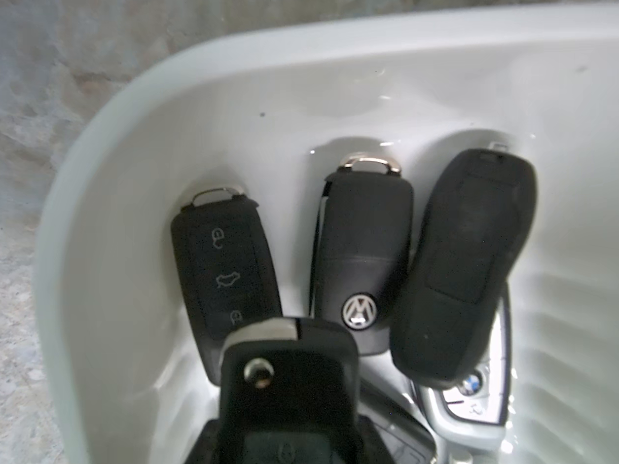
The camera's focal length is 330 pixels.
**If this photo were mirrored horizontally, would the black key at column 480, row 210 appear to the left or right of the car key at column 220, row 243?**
Left

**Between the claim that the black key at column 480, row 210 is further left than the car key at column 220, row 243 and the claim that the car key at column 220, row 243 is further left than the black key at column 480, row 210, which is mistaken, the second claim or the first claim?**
The first claim

